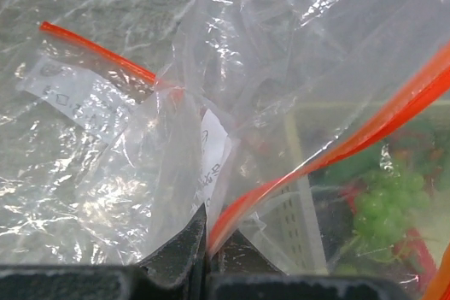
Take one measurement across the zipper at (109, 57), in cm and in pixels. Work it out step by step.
Physical span ≈ 12.7 cm
Endpoints: (42, 24), (153, 79)
Apparent span = √((153 − 42)² + (79 − 24)²) = 124 px
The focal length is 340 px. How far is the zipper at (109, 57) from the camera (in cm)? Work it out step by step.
Depth = focal length × physical span / apparent span = 340 × 12.7 / 124 = 34.8 cm
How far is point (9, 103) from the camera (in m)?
0.31
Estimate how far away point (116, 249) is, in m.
0.30
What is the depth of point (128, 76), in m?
0.35
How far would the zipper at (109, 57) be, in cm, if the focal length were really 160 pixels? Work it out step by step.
Depth = focal length × physical span / apparent span = 160 × 12.7 / 124 = 16.4 cm
